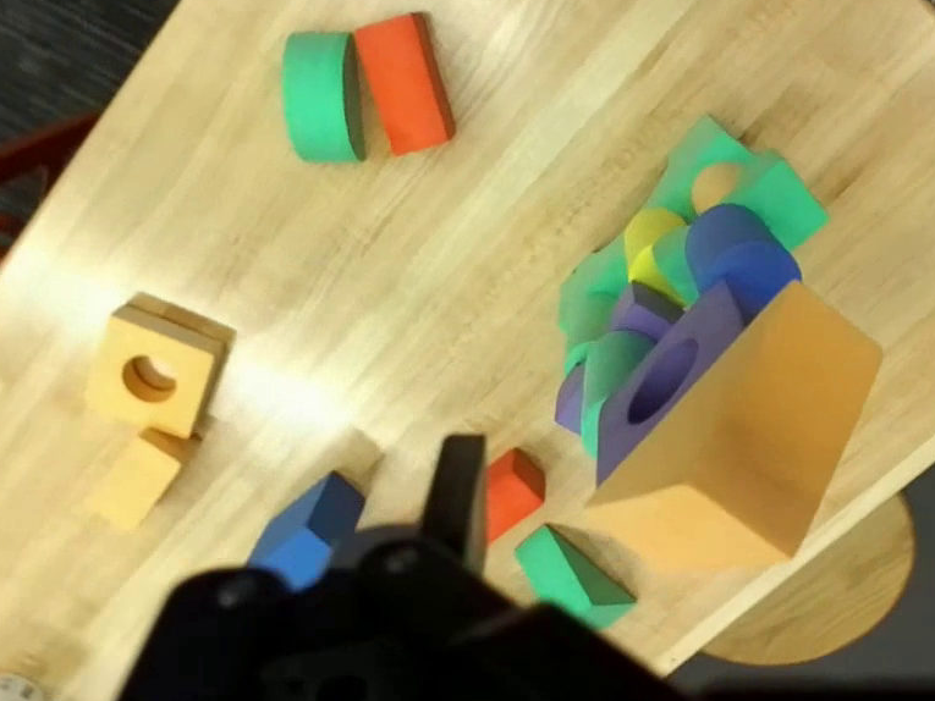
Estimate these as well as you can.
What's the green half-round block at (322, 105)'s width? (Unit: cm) roughly 4.4 centimeters
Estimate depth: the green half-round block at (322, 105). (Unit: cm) 53.3 centimeters.
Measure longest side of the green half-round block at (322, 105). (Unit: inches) 3.0 inches, roughly.
